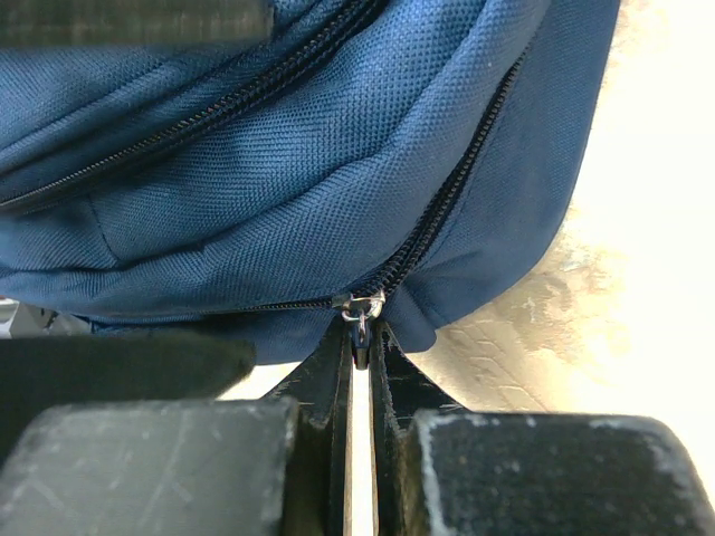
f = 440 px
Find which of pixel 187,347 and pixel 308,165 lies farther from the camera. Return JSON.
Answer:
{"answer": "pixel 187,347"}
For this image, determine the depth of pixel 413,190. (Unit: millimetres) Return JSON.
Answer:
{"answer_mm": 96}
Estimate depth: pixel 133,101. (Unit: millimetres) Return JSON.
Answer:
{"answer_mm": 91}
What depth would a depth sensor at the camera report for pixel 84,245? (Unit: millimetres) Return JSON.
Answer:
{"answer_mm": 113}
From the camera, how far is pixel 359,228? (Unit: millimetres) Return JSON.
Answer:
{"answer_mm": 97}
